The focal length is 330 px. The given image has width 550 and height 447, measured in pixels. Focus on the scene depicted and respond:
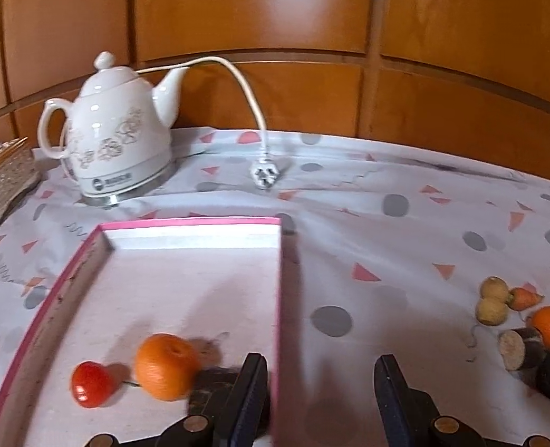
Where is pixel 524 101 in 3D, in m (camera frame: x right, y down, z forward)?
(0.384, -0.219, 0.381)

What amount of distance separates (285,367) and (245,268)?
99 mm

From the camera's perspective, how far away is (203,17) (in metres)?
0.416

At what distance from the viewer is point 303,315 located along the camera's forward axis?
22.5cm

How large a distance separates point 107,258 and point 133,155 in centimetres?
14.7

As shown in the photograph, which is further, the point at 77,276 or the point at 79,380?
the point at 77,276

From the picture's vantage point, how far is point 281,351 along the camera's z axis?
19.9 centimetres

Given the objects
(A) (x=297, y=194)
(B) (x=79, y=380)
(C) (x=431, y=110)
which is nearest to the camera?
(B) (x=79, y=380)

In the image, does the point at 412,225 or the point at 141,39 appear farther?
the point at 141,39

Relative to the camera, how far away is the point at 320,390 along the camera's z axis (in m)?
0.174

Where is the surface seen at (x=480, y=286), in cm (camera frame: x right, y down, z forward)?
(18.8, 5.3, 25.1)

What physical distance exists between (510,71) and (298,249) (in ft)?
1.418

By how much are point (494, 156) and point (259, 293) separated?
0.454 metres

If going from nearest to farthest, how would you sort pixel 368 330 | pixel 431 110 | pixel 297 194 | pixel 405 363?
pixel 405 363 < pixel 368 330 < pixel 297 194 < pixel 431 110

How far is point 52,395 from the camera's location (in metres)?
0.165

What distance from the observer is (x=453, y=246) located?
299 millimetres

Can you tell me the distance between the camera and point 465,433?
0.188 feet

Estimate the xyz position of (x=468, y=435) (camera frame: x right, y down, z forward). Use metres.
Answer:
(0.047, 0.051, 0.056)

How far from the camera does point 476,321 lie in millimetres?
216

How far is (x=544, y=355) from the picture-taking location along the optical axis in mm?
161

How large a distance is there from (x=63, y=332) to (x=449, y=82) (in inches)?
21.94

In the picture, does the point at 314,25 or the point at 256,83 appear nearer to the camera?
the point at 314,25

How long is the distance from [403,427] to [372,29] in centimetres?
48.0
